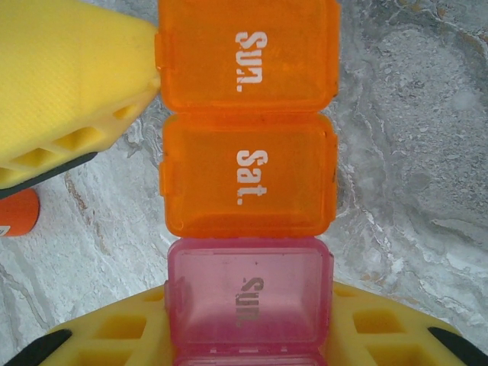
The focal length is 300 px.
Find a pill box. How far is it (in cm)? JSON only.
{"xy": [241, 174], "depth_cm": 6.8}
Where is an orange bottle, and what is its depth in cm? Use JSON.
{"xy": [19, 209], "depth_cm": 29.2}
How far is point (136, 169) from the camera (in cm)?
26.6
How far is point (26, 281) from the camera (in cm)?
30.3
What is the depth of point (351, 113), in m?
0.200
